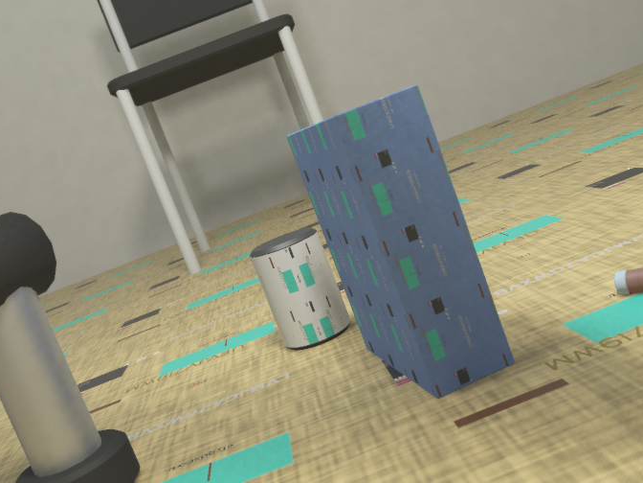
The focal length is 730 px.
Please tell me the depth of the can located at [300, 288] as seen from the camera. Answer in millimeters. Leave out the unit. 723
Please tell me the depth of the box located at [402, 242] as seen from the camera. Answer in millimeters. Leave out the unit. 493
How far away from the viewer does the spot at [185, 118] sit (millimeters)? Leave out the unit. 2563
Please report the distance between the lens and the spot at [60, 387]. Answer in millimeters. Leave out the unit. 540
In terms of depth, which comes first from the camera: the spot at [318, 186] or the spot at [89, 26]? spot at [318, 186]
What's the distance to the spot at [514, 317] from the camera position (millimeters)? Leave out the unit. 609
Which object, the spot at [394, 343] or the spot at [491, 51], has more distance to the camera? spot at [491, 51]
